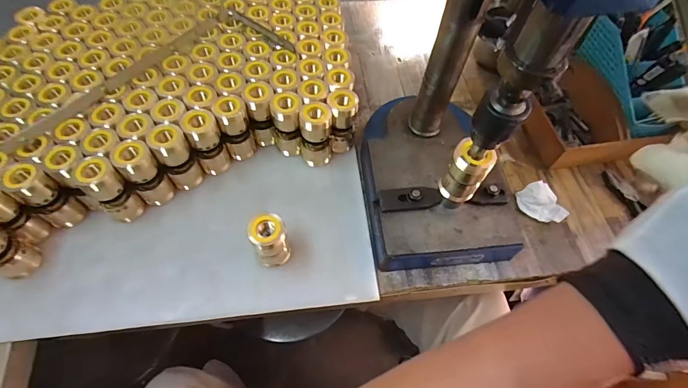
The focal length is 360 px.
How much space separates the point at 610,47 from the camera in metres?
0.517

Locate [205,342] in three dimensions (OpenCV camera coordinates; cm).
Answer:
(-39.6, 42.4, 103.0)

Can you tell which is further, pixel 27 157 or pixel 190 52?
pixel 190 52

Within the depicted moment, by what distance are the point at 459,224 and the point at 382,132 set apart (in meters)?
0.162

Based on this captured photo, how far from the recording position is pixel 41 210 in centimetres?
42.2

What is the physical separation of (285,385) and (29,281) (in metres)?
0.760

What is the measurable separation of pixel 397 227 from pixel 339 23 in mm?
336

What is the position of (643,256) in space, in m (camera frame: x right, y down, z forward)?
(0.178, 0.037, 0.214)

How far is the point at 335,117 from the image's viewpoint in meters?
0.482

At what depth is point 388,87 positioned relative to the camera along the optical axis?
0.617m

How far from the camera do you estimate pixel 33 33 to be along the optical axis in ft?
1.690

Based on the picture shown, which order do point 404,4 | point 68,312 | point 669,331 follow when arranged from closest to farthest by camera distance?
point 669,331
point 68,312
point 404,4

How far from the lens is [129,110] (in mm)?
451

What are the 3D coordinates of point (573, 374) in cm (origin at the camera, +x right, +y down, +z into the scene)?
(13.2, 10.4, 20.7)

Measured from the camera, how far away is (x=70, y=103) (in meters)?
0.447

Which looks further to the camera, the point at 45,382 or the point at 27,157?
the point at 45,382

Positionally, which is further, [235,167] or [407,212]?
[235,167]

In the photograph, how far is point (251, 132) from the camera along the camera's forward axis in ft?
1.673

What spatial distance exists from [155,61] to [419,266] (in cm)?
44.5

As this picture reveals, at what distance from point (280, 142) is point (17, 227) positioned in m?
0.326

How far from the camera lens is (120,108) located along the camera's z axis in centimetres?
44.9

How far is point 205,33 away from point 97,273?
0.350 m

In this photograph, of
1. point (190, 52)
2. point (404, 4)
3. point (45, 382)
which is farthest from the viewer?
point (45, 382)
